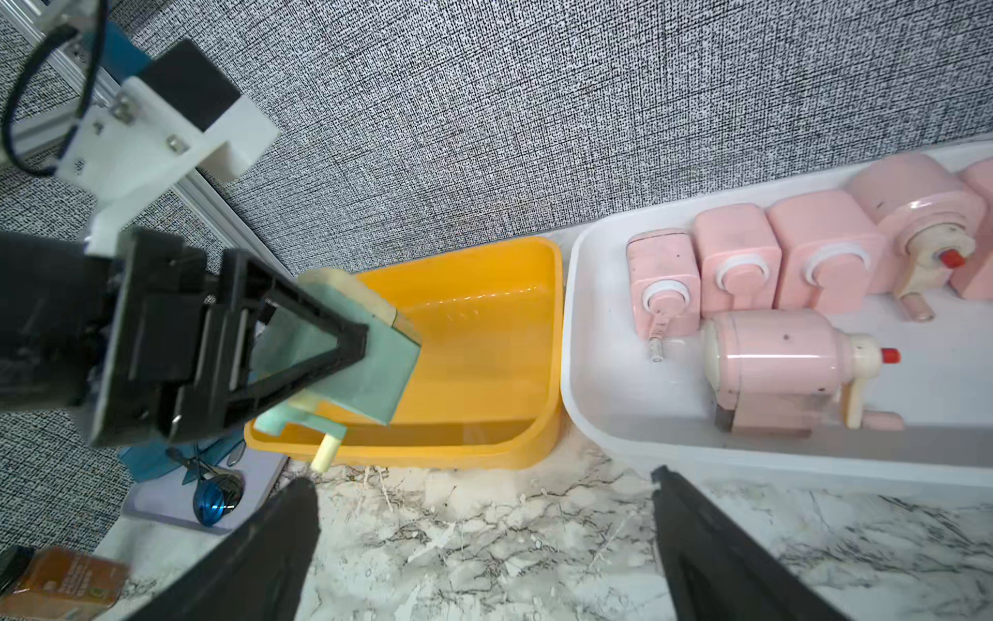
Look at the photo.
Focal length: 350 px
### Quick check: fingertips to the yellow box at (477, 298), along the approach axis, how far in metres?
0.381 meters

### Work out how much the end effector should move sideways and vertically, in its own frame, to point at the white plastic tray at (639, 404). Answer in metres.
0.137 meters to the right, 0.128 meters down

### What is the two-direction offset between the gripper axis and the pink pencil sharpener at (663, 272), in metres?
0.151 meters to the right, 0.024 meters down

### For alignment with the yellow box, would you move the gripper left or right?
left

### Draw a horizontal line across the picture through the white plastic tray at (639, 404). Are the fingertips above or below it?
below

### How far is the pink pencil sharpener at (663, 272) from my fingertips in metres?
0.262 meters

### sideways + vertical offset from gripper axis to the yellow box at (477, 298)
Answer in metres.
0.013 meters to the left, 0.129 meters down

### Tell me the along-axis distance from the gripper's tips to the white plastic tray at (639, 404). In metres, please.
0.178 meters

